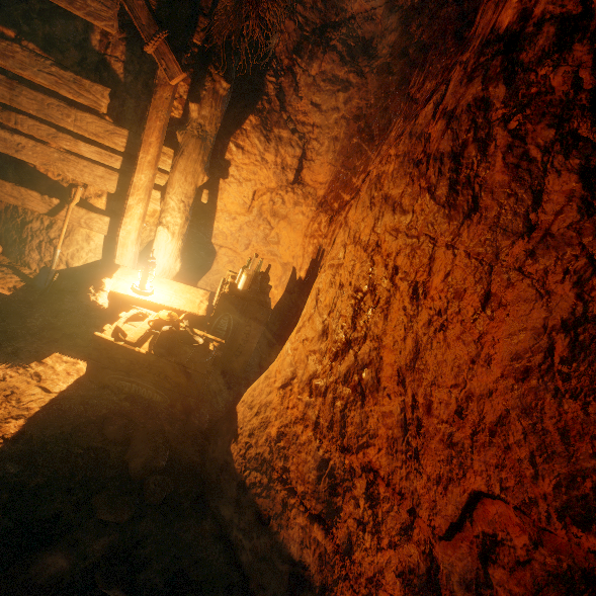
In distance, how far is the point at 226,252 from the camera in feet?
16.7

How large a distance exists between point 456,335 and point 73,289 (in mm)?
4287

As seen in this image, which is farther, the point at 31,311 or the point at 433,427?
the point at 31,311

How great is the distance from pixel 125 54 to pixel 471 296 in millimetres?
4192

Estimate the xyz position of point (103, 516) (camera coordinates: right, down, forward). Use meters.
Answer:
(-1.30, 1.46, 2.17)

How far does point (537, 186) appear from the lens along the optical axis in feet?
3.57

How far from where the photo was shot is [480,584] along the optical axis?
1151mm

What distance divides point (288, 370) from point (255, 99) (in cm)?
329

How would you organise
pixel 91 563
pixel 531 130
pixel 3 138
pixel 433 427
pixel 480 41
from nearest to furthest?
pixel 531 130 < pixel 433 427 < pixel 480 41 < pixel 91 563 < pixel 3 138

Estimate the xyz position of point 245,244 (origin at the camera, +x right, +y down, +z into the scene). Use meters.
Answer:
(-0.80, -0.82, 4.98)

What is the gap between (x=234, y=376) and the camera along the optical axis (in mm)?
3971

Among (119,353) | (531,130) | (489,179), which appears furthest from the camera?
(119,353)

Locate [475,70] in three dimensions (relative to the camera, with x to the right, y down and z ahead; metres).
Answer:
(0.79, -1.02, 1.45)

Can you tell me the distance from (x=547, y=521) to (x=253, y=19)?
12.9 feet

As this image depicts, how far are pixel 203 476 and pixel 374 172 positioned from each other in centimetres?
278

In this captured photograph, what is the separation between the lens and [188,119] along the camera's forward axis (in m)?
3.39

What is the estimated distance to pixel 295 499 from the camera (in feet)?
7.04

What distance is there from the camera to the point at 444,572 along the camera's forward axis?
128cm

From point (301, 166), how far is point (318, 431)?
3.33m

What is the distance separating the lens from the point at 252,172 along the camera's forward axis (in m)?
4.19

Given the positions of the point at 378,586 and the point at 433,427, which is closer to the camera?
the point at 433,427

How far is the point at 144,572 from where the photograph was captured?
2.15 meters

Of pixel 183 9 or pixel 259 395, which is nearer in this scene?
pixel 259 395
